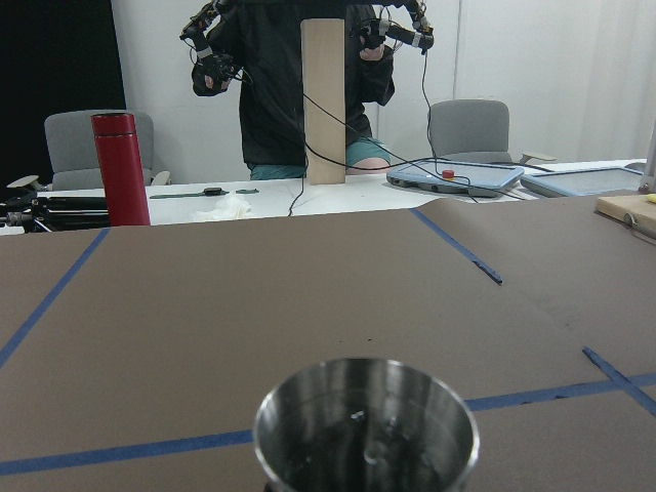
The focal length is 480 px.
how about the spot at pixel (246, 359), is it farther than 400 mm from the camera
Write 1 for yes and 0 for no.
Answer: 0
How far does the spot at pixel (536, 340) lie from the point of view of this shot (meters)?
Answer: 0.349 m
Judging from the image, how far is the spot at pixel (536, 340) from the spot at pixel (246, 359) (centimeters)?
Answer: 21.1 cm
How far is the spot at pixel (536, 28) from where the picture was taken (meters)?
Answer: 2.554 m
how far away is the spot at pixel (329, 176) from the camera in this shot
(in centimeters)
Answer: 125.3 cm
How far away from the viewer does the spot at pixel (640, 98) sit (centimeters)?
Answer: 245.3 cm
